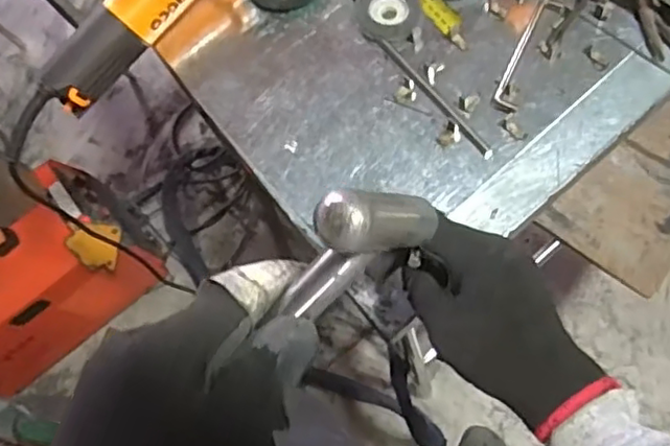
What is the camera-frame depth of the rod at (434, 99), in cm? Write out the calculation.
Edges: (378, 40), (492, 156)
Physical span across the view ≈ 15.1 cm
Apparent span = sqrt((492 - 378)^2 + (156 - 40)^2) = 163 px
Focal length ≈ 660 px
Depth = focal length * physical span / apparent span = 660 * 15.1 / 163 = 61.1 cm
